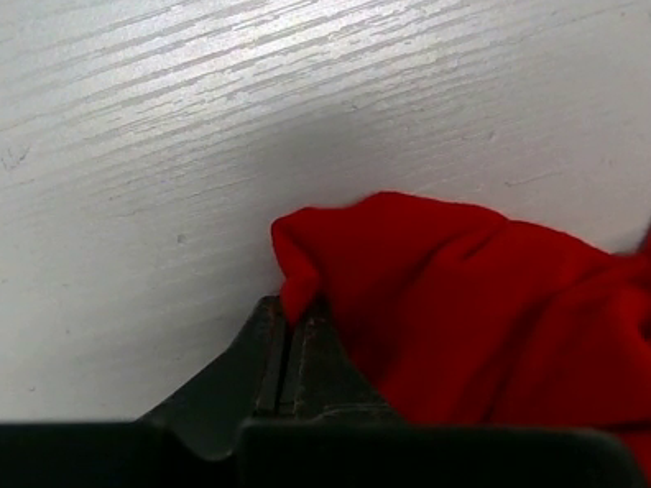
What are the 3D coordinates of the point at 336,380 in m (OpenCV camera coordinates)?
(0.002, 0.020, 0.096)

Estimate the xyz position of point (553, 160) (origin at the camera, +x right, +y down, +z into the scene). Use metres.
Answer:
(0.051, -0.019, 0.146)

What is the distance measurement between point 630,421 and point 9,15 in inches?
6.21

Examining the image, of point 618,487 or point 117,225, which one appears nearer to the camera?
point 618,487

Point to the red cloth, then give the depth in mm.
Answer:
[544,336], 147 mm

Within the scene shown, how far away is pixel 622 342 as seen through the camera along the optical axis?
0.140 m

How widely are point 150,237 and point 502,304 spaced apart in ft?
0.266

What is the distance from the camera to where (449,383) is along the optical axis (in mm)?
148

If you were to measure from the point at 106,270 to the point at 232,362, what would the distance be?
5.8 cm

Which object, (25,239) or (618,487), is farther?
(25,239)

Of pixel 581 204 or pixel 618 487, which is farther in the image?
pixel 581 204

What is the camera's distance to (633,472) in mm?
33

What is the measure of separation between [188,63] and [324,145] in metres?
0.034

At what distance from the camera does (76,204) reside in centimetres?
14.4

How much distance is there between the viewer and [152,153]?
0.142 meters

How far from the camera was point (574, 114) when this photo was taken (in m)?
0.144

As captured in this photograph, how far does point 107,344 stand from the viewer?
0.151 m

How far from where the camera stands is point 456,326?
0.480 feet
